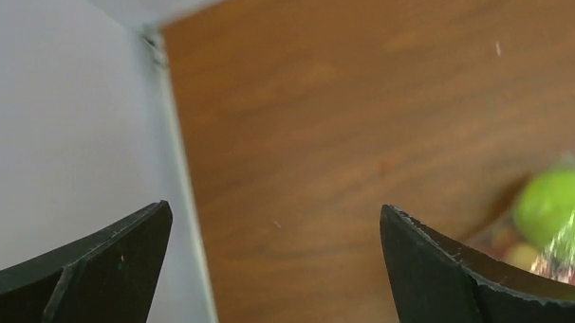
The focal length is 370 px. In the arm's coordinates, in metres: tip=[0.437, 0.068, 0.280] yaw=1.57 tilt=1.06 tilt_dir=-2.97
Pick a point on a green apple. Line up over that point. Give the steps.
Green apple: at (552, 212)
Spot straight below the gripper: (355, 221)
Error right in the picture ~ 0.165 m
Error up in the picture ~ 0.005 m
Picture right, in the arm's axes = (cos(yaw), sin(yaw)) = (cos(1.57), sin(1.57)) = (0.001, 1.000)
Picture up, in the arm's axes = (-sin(yaw), cos(yaw)) = (-1.000, 0.001)
Move = error right * picture right + error up * picture up = 0.165 * (0.001, 1.000) + 0.005 * (-1.000, 0.001) = (-0.005, 0.165) m
New position = tip + move = (0.437, 0.068) + (-0.005, 0.165) = (0.432, 0.233) m
Distance to move = sqrt((-0.005)**2 + 0.165**2) = 0.165 m
Lined up already (within 0.02 m)? 0.165 >= 0.02, so no
